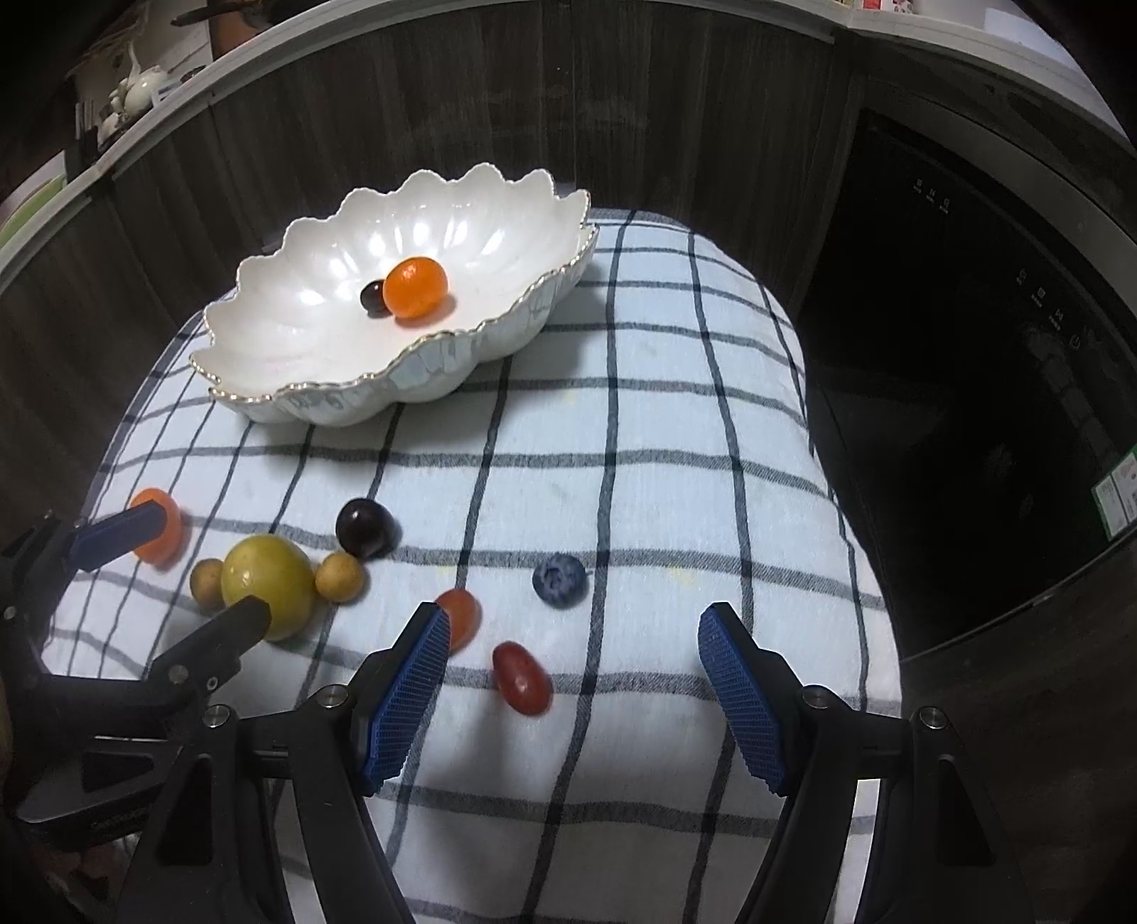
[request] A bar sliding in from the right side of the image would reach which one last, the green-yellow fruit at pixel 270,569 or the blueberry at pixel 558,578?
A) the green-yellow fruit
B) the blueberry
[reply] A)
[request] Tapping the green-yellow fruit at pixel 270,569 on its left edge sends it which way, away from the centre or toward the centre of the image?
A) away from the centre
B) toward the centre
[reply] B)
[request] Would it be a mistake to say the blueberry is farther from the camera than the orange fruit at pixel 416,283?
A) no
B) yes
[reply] B)
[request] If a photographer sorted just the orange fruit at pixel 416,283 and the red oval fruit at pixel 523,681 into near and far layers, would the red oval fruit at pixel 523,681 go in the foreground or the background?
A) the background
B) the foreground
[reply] B)
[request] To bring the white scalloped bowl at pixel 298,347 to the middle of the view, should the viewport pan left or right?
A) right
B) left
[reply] B)
